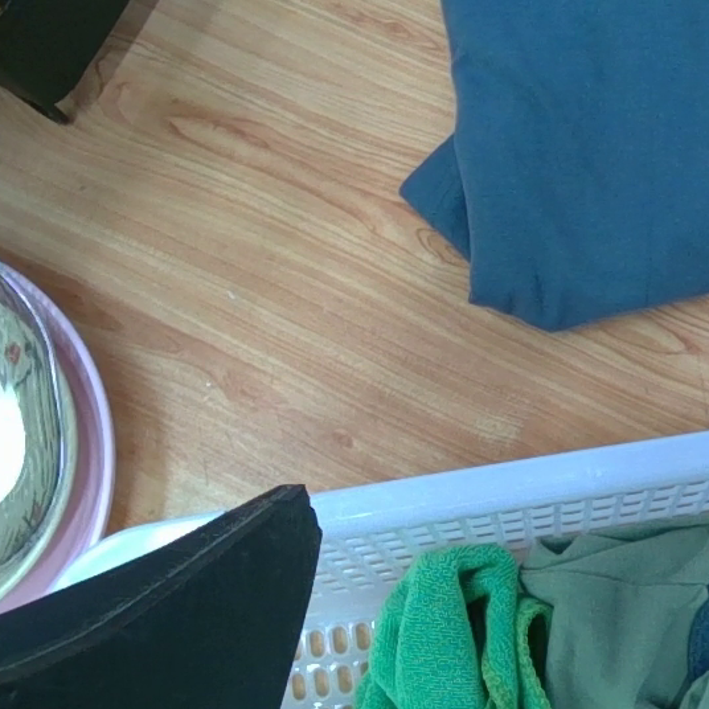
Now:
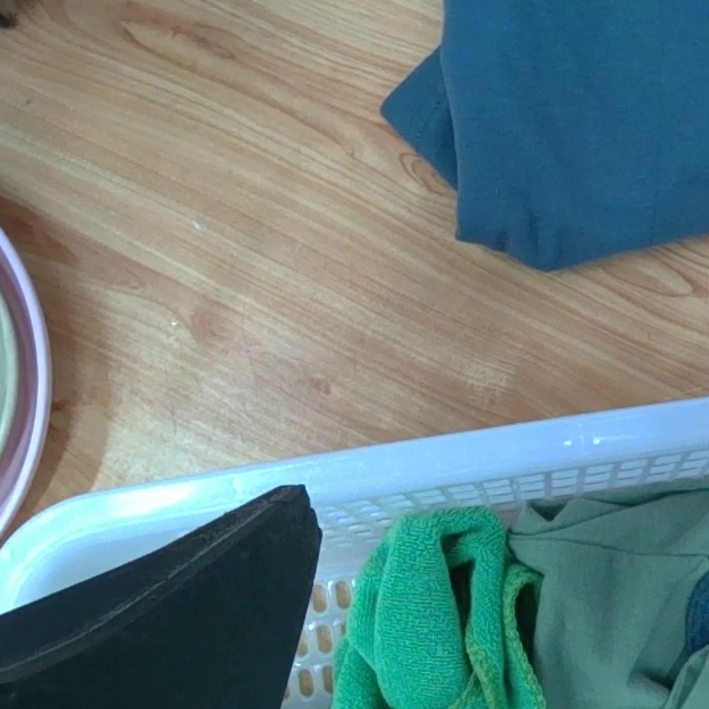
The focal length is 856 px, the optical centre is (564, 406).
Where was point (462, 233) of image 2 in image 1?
[474, 298]
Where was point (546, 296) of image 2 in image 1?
[551, 356]
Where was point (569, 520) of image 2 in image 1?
[576, 554]
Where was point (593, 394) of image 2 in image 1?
[596, 445]
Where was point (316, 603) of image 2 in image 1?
[336, 644]
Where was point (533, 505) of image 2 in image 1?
[543, 542]
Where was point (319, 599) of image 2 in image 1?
[339, 641]
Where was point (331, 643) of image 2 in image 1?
[351, 683]
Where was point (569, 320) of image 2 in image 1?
[572, 377]
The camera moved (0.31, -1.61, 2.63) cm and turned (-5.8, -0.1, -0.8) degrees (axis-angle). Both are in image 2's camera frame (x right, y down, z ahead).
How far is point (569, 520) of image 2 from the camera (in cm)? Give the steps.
Match in image 1: (576, 554)
Lens distortion: small
Corrected for the turn = (576, 554) rotated by (5.8, 0.1, 0.8) degrees = (576, 466)
Parallax in y = 466 − 520 = -54 px
Pixels from centre = 466 − 406 = 60 px
Depth = (focal length × move down − pixels from centre × move ahead) ÷ parallax = (856 × (-1.61) − 60 × 2.63) ÷ (-54) = (-1378.16 − 157.8) ÷ (-54) = -1535.96 ÷ (-54) = 28.4 cm
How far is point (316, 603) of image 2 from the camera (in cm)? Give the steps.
Match in image 1: (336, 644)
Lens distortion: small
Corrected for the turn = (336, 644) rotated by (5.8, 0.1, 0.8) degrees = (340, 550)
Parallax in y = 550 − 603 = -53 px
Pixels from centre = 550 − 406 = 144 px
Depth = (focal length × move down − pixels from centre × move ahead) ÷ parallax = (856 × (-1.61) − 144 × 2.63) ÷ (-53) = (-1378.16 − 378.72) ÷ (-53) = -1756.88 ÷ (-53) = 33.1 cm
